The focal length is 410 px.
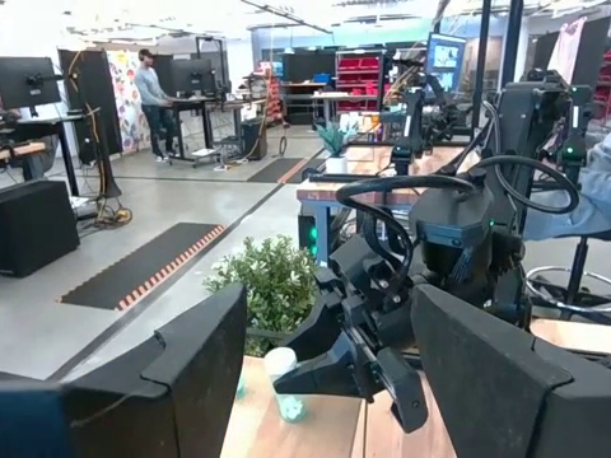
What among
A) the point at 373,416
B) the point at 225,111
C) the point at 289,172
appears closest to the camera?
the point at 373,416

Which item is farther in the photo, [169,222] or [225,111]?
[225,111]

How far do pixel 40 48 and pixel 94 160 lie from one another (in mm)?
1451

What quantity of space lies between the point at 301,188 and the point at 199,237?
6.548ft

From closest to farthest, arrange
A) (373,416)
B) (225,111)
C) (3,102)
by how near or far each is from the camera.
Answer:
(373,416)
(3,102)
(225,111)

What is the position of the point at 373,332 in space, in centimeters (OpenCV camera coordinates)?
(5.6, 8.6, 34.3)

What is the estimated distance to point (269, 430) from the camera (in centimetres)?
34.9

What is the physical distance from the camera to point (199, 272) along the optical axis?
2.86 meters

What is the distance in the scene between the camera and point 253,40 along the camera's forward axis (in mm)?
5599

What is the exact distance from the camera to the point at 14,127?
136.44 inches

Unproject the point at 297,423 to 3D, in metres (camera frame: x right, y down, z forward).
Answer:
(-0.007, 0.169, 0.355)

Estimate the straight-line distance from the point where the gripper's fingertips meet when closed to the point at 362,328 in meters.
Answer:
0.25

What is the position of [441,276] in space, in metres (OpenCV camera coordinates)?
(0.110, 0.039, 0.335)

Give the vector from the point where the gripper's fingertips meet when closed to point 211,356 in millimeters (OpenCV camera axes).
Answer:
(-25, 3, -36)

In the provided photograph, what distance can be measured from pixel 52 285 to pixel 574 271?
3.15 meters

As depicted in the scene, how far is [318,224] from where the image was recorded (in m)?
1.72

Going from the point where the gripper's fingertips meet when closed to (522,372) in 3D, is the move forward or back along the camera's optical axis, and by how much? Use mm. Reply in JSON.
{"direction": "back", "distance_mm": 46}

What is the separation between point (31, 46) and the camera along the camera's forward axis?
440.7 cm

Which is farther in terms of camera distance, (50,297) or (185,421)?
(50,297)

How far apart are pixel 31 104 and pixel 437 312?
440.8cm

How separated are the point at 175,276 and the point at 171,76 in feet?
11.76

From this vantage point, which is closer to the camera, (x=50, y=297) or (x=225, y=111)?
(x=50, y=297)

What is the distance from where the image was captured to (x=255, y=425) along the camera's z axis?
35.4 centimetres

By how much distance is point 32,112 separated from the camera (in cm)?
368.9

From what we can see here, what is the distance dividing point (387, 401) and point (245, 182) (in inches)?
178.45

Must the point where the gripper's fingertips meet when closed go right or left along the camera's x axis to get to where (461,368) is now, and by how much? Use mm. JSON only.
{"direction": "right", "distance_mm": 22}

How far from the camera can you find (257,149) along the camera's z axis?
5743 millimetres
